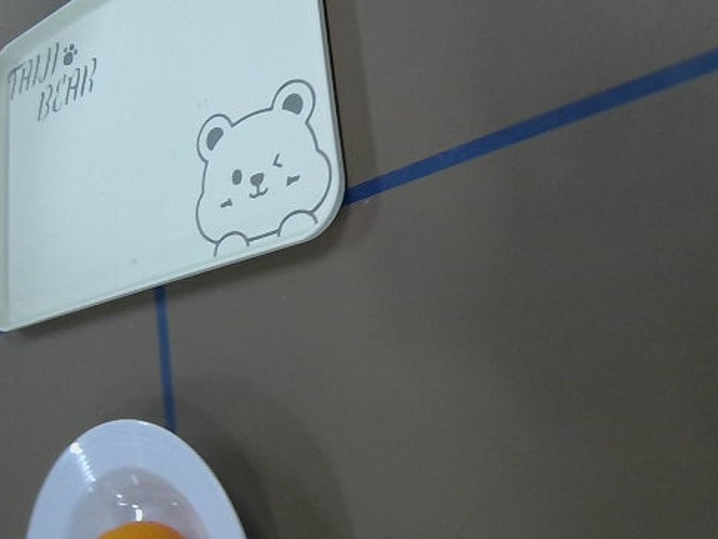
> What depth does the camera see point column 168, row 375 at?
18.6 inches.
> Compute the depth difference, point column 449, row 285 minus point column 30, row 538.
-4.9 inches.
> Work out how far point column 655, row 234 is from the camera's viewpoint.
12.0 inches.
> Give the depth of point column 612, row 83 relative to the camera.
12.7 inches.
